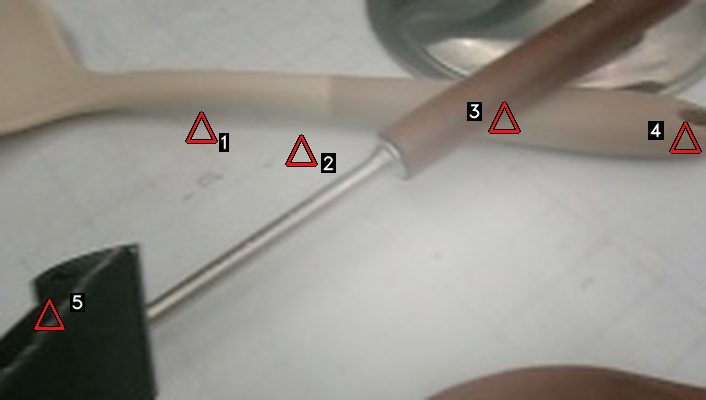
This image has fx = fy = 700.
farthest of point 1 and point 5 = point 1
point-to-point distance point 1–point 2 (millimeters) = 40
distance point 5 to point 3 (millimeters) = 166
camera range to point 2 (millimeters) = 247
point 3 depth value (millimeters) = 217
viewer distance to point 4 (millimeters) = 220
